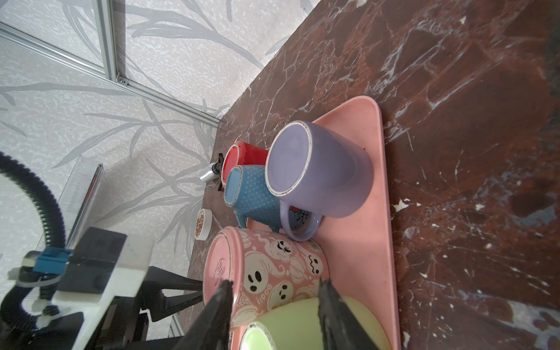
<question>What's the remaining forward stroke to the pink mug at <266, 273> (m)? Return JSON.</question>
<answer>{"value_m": 0.062}</answer>
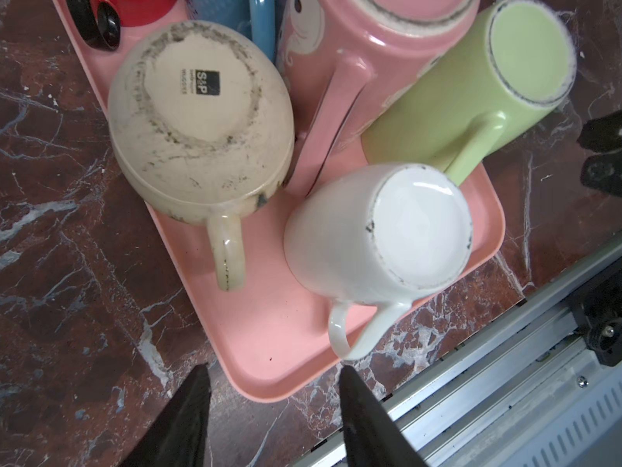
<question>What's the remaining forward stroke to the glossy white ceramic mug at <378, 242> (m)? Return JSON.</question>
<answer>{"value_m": 0.035}</answer>
